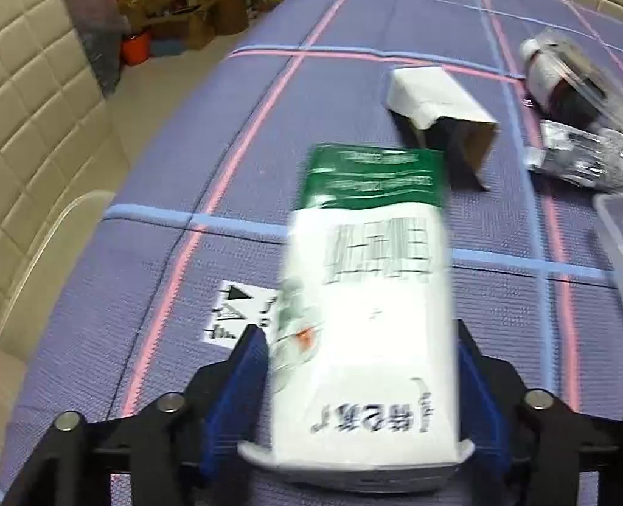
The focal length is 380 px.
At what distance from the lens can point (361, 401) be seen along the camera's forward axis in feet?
0.259

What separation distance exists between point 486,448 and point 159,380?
109mm

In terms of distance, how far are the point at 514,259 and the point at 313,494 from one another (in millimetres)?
119

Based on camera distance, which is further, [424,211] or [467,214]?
[467,214]

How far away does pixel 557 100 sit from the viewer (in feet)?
0.561

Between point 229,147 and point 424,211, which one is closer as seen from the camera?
point 424,211

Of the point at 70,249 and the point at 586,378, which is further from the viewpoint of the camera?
the point at 70,249

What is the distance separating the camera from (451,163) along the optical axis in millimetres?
167

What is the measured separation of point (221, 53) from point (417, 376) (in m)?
2.179

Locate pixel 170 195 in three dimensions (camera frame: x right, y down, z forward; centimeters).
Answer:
(-7.0, -2.7, 17.5)

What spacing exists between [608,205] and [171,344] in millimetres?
197

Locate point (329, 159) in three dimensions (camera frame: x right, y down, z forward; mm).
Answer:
(6, -32, 124)

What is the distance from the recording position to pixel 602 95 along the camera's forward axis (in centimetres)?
14.9

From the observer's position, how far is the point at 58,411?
11.6cm

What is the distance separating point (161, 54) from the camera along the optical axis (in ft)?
6.323

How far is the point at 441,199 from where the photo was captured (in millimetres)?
110

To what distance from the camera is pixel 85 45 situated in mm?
1538

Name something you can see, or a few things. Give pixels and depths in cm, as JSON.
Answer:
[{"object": "crushed bottle", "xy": [567, 81], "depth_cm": 15.5}, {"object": "foil wrapper", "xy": [591, 155], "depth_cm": 13.8}, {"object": "purple checked tablecloth", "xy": [232, 123], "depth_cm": 20.4}, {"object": "torn cardboard box", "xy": [440, 112], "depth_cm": 14.0}]
